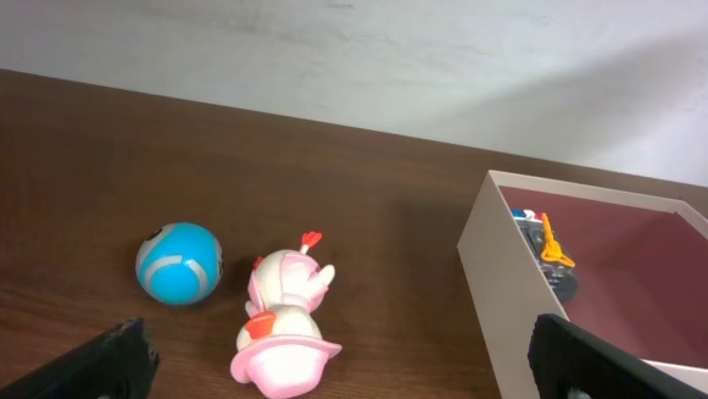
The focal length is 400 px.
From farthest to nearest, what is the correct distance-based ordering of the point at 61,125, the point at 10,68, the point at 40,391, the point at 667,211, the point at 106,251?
the point at 10,68, the point at 61,125, the point at 667,211, the point at 106,251, the point at 40,391

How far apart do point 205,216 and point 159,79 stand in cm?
32.7

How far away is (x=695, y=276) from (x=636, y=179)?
1.144 feet

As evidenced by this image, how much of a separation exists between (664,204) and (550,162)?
26.4 centimetres

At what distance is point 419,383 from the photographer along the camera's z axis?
0.276 metres

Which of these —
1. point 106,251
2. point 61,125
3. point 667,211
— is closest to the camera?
point 106,251

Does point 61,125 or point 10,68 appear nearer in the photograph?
point 61,125

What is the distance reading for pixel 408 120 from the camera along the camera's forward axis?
621 millimetres

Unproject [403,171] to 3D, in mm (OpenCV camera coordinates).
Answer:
(66, -37, 531)

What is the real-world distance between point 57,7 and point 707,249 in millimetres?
811

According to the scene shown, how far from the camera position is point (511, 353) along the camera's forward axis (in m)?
0.282

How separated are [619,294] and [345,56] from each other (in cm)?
44.5

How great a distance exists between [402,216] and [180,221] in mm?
230

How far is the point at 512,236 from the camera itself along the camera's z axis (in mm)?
301

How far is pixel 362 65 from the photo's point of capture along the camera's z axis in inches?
22.74

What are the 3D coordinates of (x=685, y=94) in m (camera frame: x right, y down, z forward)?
(0.489, -0.155, 0.587)

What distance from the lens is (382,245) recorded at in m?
0.394

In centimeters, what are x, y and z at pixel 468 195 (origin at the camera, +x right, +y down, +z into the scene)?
(14.5, -0.5, 50.6)

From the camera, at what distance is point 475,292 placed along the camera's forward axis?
0.350 m

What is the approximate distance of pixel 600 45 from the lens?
1.819ft

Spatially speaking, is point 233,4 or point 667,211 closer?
point 667,211

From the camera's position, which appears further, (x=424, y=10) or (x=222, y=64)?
(x=222, y=64)

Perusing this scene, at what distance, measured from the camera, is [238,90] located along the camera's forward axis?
60.2 cm
